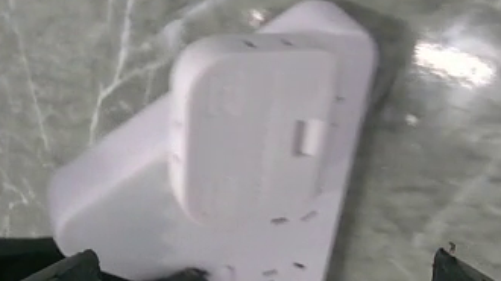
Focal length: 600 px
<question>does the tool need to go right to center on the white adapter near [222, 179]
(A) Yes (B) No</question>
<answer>B</answer>
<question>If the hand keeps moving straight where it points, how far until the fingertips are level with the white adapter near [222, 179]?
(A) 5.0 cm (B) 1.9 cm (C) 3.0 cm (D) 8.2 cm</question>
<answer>A</answer>
